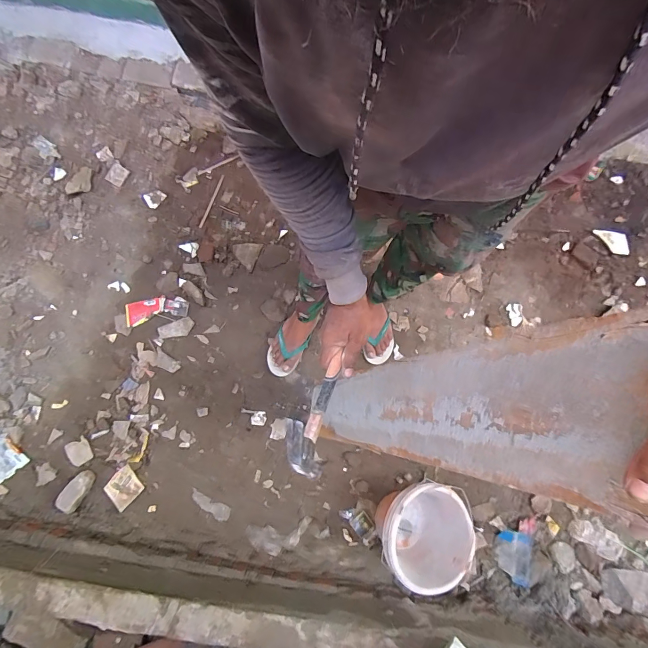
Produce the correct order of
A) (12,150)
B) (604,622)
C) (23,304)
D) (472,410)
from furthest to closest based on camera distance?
(12,150) → (23,304) → (604,622) → (472,410)

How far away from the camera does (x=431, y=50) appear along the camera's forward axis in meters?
0.196

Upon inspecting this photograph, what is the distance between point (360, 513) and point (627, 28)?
120.1 cm

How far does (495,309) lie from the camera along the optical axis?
4.384ft

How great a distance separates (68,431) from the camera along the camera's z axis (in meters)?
1.168

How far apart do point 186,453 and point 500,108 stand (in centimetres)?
121.9

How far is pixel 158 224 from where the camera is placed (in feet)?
4.615

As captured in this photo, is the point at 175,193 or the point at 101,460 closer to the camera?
the point at 101,460

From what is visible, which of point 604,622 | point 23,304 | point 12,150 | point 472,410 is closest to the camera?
point 472,410

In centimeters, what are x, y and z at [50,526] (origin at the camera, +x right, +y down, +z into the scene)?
(-78.0, 57.8, 103.5)

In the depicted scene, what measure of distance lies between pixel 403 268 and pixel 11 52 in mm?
2063

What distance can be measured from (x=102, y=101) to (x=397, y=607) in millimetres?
2128

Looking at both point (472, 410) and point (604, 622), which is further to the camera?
point (604, 622)

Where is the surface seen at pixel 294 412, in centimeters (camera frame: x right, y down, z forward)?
(-9.9, 29.4, 120.2)

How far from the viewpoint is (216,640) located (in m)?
0.789

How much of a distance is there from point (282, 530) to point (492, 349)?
37.91 inches

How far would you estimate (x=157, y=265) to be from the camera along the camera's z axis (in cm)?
135.3

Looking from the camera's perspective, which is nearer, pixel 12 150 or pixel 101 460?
pixel 101 460

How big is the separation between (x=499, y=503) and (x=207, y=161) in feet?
5.490

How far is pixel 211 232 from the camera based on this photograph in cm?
140.8

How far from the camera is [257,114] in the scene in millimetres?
366

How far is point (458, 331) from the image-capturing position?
1.326 metres

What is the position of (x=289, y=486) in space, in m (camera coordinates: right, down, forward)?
(-0.110, 0.515, 1.154)
